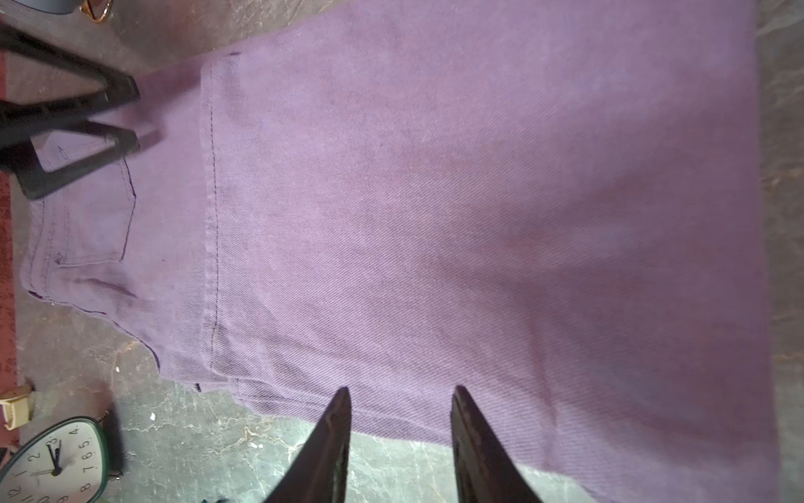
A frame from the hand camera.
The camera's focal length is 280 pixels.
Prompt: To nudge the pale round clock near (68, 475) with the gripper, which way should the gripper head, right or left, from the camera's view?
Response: Left

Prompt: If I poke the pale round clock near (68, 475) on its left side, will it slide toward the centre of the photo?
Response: Yes

